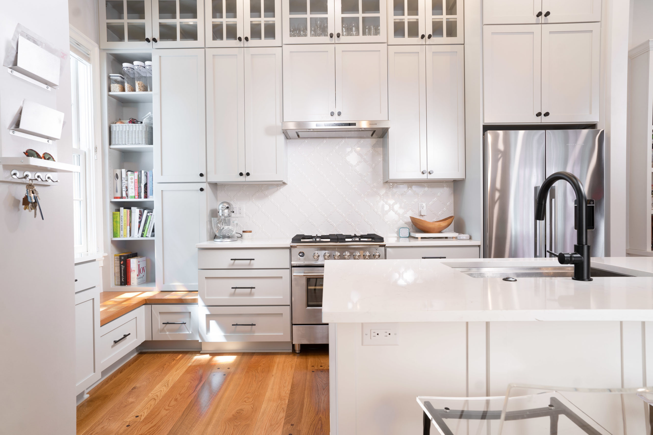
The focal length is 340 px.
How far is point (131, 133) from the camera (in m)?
3.117
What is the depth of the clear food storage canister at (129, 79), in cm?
313.9
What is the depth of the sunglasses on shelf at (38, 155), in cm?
133.9
